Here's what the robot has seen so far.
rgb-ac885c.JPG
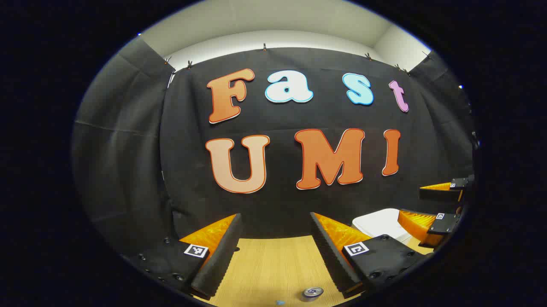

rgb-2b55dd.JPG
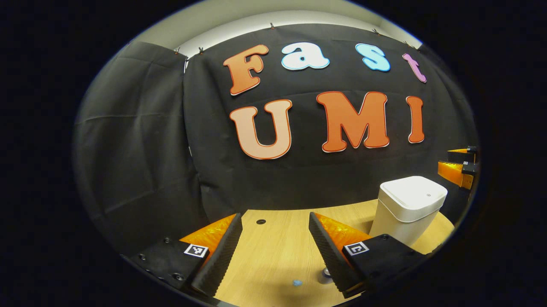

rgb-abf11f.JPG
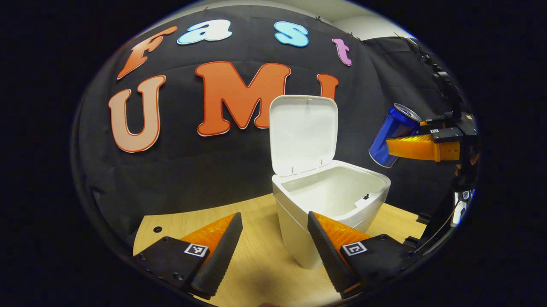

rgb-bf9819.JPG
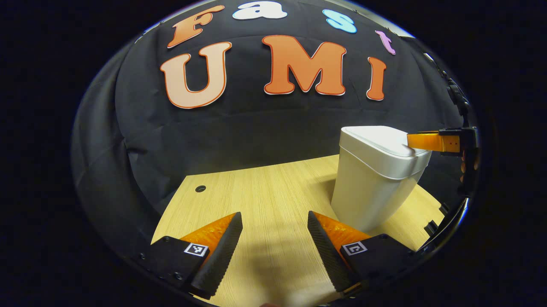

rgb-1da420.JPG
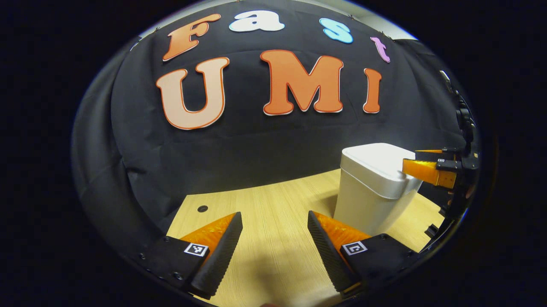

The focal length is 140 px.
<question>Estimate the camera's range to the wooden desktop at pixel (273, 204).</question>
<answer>56.7 centimetres.</answer>
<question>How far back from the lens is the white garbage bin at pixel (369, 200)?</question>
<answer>22.7 centimetres.</answer>
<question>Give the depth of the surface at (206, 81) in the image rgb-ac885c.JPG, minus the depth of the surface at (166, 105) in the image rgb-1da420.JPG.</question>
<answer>25.4 centimetres.</answer>
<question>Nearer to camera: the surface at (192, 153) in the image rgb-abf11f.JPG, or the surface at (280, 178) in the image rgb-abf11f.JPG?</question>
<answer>The surface at (280, 178) in the image rgb-abf11f.JPG.</answer>
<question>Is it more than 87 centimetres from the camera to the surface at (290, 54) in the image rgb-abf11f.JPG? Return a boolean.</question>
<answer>False</answer>
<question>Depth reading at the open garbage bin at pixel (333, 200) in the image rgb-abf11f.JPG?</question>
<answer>36.1 centimetres.</answer>
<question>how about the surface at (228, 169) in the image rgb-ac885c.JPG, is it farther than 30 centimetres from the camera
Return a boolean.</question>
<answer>True</answer>
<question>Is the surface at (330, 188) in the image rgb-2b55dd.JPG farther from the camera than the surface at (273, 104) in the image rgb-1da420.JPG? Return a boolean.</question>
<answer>True</answer>
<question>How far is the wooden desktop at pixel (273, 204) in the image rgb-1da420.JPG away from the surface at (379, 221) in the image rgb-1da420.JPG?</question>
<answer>44.1 centimetres.</answer>
